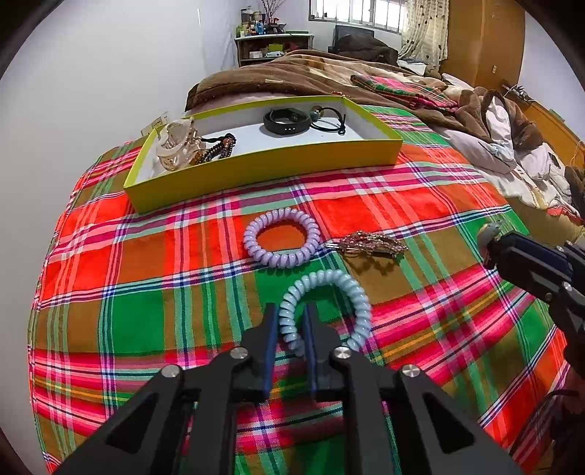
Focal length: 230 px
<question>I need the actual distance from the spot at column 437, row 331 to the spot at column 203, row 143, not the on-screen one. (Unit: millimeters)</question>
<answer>Around 288 mm, point to point.</answer>
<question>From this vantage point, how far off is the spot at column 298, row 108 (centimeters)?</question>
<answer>27.7 cm or so.</answer>
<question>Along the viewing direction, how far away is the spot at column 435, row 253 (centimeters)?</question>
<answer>About 15.0 cm.</answer>
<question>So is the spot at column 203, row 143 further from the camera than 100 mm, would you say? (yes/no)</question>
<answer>yes</answer>
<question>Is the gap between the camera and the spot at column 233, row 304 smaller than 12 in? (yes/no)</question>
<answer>yes</answer>
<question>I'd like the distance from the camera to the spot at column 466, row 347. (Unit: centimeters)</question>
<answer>Its depth is about 10.5 cm.</answer>
